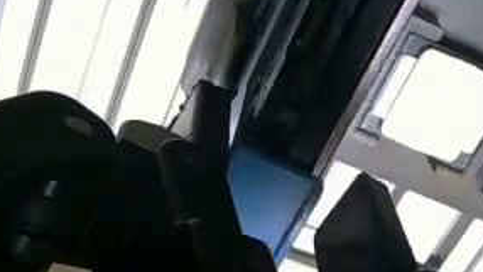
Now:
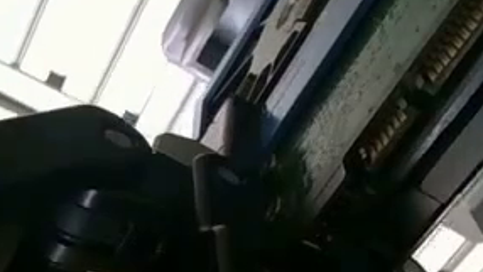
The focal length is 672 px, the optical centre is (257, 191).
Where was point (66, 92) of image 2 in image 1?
hidden
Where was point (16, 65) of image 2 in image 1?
hidden
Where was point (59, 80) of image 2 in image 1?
hidden
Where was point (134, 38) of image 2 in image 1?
[135, 73]
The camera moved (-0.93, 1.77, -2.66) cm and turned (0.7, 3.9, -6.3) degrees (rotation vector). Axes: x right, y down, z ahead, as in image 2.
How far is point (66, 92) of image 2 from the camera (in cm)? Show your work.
Match in image 1: hidden, so can't triangulate
Depth ~ 33.1 cm
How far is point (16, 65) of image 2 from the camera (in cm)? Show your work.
Match in image 1: hidden, so can't triangulate
Depth ~ 32.5 cm
